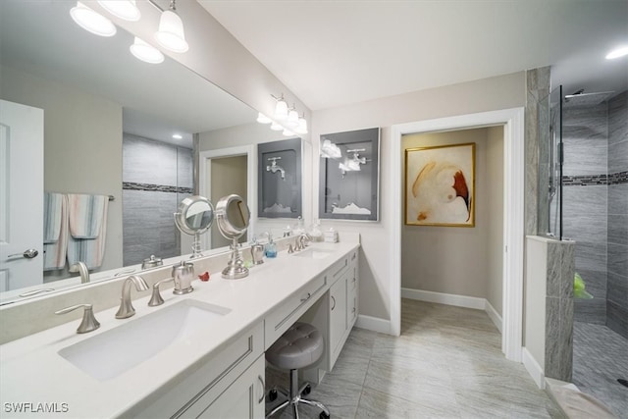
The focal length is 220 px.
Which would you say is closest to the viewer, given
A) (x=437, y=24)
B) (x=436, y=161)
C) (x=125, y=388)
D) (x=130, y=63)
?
(x=125, y=388)

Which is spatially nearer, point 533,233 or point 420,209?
point 533,233

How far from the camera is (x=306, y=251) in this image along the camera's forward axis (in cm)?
206

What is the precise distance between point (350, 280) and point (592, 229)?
2.56 m

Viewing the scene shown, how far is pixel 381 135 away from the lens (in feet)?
7.36

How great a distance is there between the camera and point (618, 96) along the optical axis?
82.7 inches

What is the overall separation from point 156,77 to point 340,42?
1146 mm

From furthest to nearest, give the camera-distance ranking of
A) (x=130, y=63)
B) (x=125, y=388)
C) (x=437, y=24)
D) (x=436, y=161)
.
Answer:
(x=436, y=161), (x=437, y=24), (x=130, y=63), (x=125, y=388)

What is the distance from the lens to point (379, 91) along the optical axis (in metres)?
2.13

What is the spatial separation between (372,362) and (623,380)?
1.76 m

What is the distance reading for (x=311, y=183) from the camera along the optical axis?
99.7 inches

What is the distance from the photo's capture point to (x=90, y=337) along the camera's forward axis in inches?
26.9

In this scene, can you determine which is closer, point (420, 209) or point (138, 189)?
point (138, 189)

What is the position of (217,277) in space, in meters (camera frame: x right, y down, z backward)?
(-0.56, 0.39, -1.28)

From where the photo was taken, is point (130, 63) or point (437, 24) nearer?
point (130, 63)

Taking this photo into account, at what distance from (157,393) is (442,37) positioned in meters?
2.17

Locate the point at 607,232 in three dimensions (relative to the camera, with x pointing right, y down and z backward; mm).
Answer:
(2937, 226, -2199)

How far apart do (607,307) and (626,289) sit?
1.07 feet

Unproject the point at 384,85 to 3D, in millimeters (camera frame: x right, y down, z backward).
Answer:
(648, -1142, -2033)

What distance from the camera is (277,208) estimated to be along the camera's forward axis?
6.93 ft

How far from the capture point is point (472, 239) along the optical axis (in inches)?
108

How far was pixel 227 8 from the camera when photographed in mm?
1251

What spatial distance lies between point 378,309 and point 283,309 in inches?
62.6
